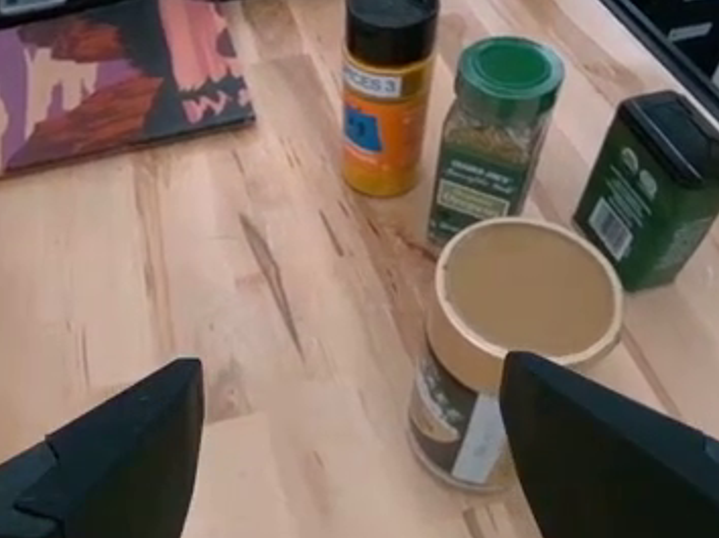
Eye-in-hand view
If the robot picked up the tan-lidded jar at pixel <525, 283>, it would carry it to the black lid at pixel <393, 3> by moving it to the left in the frame.
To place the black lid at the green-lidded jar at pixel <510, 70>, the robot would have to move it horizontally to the right in the image.
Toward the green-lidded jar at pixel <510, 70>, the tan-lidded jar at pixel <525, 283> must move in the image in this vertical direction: up.
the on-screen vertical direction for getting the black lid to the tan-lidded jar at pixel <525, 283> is down
